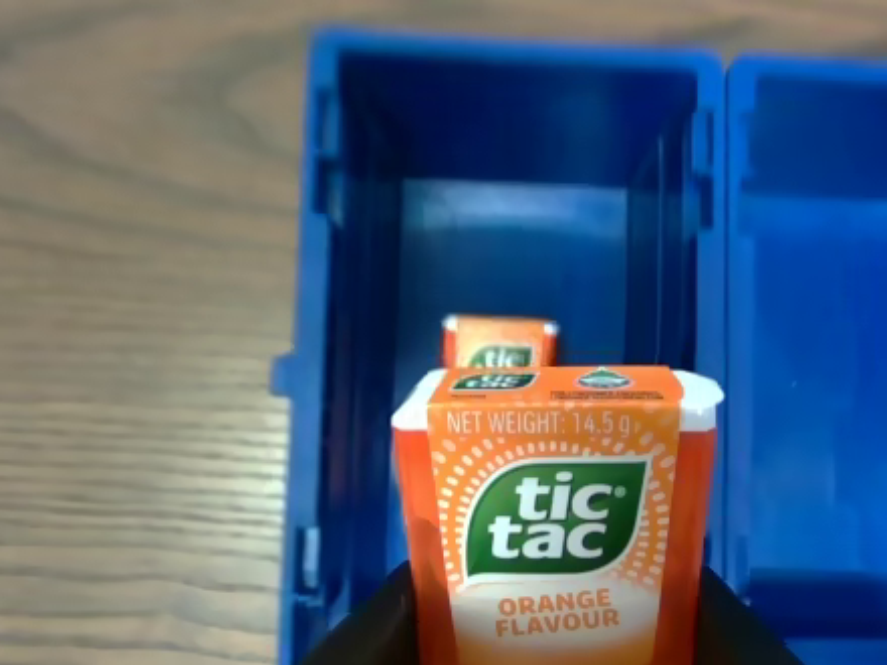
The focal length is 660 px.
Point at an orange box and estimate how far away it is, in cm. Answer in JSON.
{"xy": [553, 454], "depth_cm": 7.5}
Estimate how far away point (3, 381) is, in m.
0.219
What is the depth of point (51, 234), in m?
0.224
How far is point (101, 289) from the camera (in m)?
0.224
